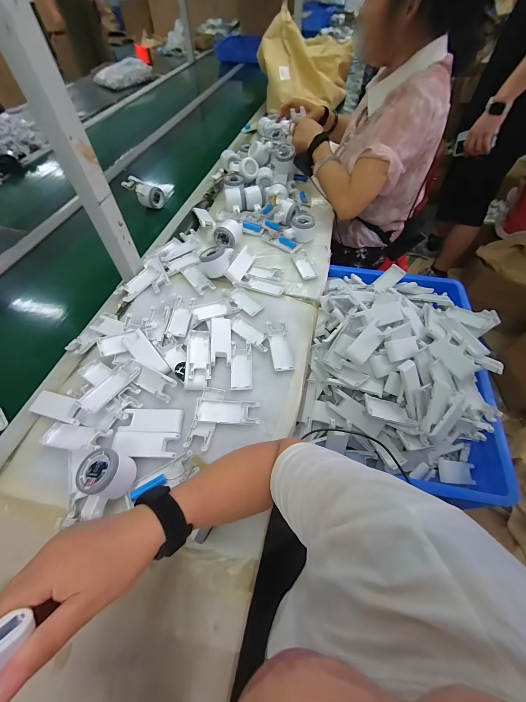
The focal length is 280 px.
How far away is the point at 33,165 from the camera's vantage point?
3.362 ft

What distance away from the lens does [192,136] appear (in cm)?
173.4

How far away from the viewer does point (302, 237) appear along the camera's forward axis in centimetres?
71.1

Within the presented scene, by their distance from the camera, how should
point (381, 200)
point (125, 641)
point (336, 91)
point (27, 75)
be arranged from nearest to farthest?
point (125, 641) < point (27, 75) < point (381, 200) < point (336, 91)

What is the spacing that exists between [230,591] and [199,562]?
51mm

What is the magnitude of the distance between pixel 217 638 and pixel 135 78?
2.049 meters

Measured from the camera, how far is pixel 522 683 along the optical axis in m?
0.126

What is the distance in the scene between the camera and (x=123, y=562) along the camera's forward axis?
23.4cm

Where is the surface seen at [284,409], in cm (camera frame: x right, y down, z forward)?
(3.8, 9.9, 48.5)

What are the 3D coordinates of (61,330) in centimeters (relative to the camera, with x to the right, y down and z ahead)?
(-52.6, -5.4, 73.8)

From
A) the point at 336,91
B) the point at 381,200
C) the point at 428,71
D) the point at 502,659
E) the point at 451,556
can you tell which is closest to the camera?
the point at 502,659

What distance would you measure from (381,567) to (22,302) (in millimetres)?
843

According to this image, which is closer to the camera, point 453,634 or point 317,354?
point 453,634

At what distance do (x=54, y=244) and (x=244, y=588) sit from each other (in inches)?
33.75

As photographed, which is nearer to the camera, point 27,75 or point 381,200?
point 27,75

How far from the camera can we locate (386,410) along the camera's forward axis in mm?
492

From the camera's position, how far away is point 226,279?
2.101 ft

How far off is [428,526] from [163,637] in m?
0.349

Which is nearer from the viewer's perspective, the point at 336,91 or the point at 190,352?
the point at 190,352

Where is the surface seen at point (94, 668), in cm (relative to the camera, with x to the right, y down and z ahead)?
(-18.8, 35.2, 31.4)

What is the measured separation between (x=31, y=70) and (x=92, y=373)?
0.420 m

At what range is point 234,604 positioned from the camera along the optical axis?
0.346 meters

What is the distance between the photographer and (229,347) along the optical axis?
0.542 meters
